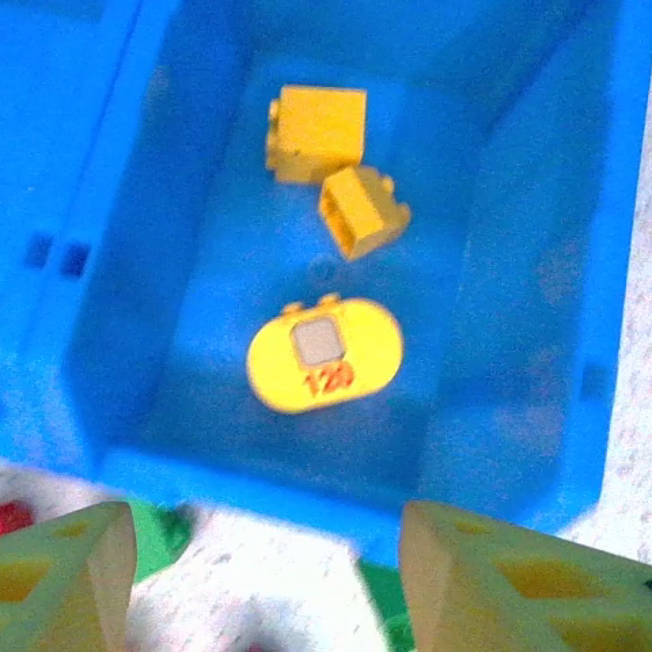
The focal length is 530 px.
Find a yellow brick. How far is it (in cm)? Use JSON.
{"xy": [315, 139], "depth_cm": 23.7}
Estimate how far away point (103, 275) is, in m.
0.154
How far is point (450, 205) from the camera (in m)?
0.258
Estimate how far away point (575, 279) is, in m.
0.149
